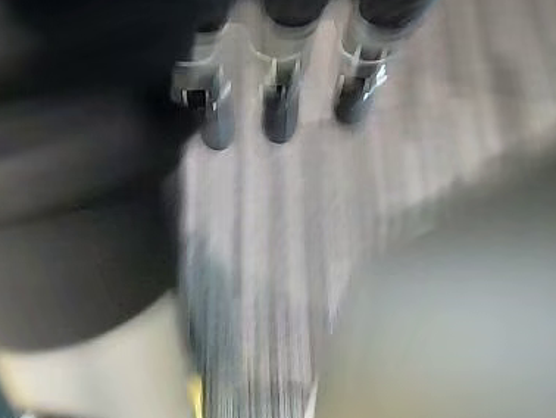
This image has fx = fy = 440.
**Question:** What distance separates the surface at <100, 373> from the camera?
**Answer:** 3.6 inches.

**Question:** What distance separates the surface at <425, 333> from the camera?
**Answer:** 6.5 inches.

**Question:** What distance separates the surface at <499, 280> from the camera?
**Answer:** 6.0 inches.

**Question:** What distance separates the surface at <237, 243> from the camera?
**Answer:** 24.6 inches.

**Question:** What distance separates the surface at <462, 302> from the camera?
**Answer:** 6.3 inches.

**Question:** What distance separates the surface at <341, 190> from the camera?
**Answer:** 23.9 inches.

